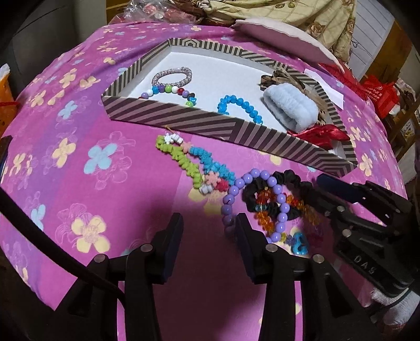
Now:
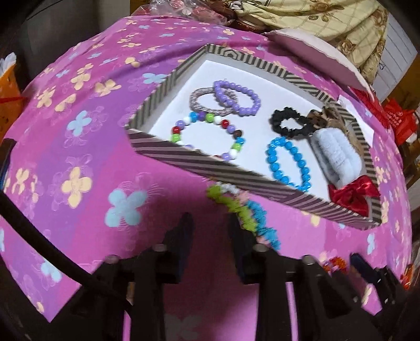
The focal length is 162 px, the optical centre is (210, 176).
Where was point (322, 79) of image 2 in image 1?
[288, 58]
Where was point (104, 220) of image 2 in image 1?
[83, 170]
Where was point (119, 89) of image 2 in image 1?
[99, 82]
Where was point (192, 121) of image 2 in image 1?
[153, 92]
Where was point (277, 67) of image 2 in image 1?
[232, 47]
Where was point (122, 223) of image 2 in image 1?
[97, 168]
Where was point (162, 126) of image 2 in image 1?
hidden
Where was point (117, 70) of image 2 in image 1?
[98, 68]
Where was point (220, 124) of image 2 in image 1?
[177, 92]
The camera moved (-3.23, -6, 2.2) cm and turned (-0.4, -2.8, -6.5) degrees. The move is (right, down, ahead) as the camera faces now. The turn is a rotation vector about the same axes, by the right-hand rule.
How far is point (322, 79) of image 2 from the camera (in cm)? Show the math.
Same point in image 1: (288, 58)
Lens distortion: too large to triangulate
Depth ≈ 35.7 cm
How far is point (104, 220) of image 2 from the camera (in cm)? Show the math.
Same point in image 1: (83, 170)
Lens distortion: too large to triangulate
Depth ≈ 11.4 cm
